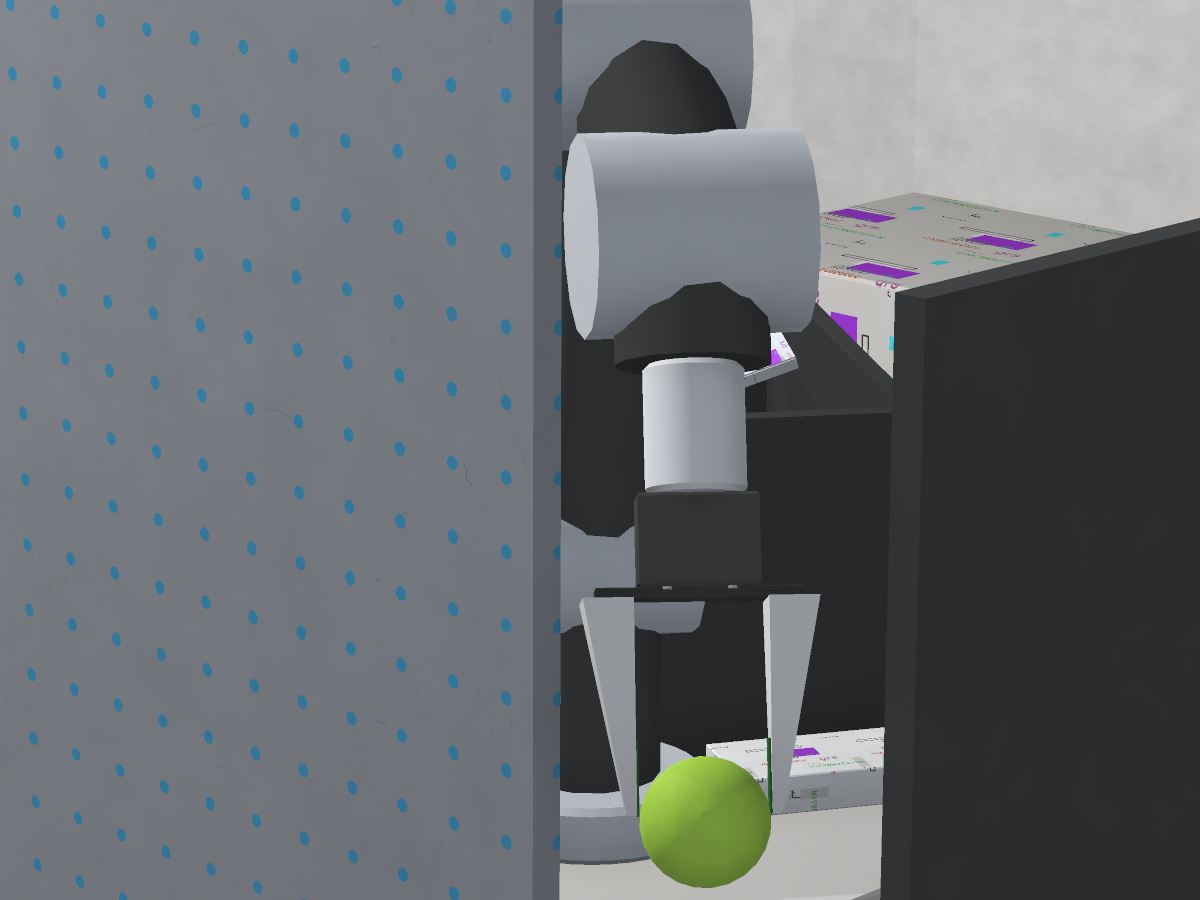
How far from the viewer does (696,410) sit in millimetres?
2165

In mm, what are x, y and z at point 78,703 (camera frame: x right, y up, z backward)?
(-302, -147, -2425)

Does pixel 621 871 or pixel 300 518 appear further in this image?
pixel 621 871

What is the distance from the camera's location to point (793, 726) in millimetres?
2161

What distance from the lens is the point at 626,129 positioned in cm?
220.4

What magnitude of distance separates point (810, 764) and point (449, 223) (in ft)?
1.824

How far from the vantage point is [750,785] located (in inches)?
84.39

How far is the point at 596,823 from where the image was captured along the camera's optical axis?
7.998 feet

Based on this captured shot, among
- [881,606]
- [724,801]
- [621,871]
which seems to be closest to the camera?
[724,801]

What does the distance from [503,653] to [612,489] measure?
0.255 meters

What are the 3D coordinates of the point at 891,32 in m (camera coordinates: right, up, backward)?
(0.380, 0.544, -5.468)

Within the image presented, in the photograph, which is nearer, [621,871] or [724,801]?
[724,801]

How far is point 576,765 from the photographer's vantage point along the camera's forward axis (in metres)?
2.460

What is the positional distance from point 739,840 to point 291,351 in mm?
359

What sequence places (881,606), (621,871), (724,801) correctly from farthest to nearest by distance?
(881,606) → (621,871) → (724,801)

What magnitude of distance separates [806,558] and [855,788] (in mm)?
154

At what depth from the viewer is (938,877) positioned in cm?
219.6

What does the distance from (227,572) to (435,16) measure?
36.8 centimetres

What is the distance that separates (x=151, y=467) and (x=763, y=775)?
1.439 ft

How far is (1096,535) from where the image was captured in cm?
224.1

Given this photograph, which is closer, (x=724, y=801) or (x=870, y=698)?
(x=724, y=801)

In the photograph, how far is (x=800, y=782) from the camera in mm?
2530

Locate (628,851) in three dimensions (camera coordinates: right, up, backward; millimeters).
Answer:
(17, -234, -2446)
